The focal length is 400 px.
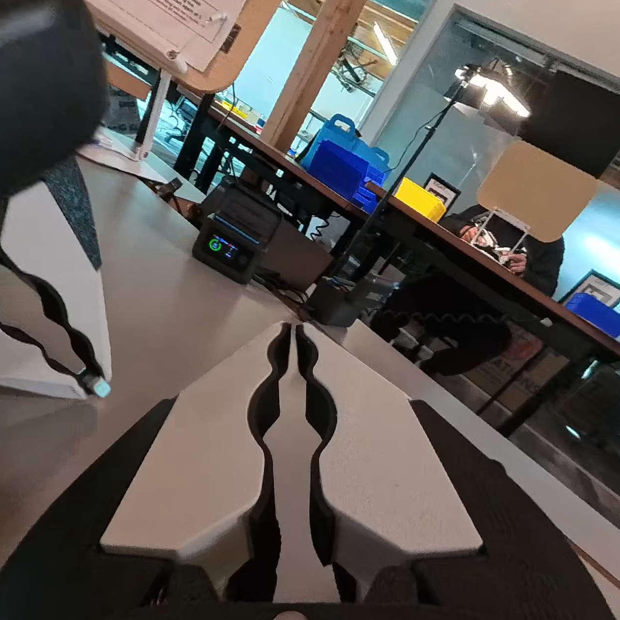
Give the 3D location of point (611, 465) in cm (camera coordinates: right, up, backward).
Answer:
(250.3, -133.7, -327.2)

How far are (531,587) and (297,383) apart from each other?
11.61 inches

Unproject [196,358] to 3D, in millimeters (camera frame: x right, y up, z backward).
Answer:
(-86, -40, -292)

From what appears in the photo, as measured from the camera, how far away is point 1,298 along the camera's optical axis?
0.23 m

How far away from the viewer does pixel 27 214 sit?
140 millimetres

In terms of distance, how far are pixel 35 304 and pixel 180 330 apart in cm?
10.0

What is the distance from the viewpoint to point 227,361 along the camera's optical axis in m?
0.11

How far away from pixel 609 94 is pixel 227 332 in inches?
57.73

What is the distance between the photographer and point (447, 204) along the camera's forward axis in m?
2.62

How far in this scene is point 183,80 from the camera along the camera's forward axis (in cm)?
59.9

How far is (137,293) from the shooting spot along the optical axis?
1.072 ft

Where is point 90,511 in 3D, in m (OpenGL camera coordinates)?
(-0.039, -0.036, -0.064)

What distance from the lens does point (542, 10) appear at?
346.6 centimetres

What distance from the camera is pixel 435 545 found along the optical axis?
0.06 meters

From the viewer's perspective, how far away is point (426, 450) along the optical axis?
80 mm
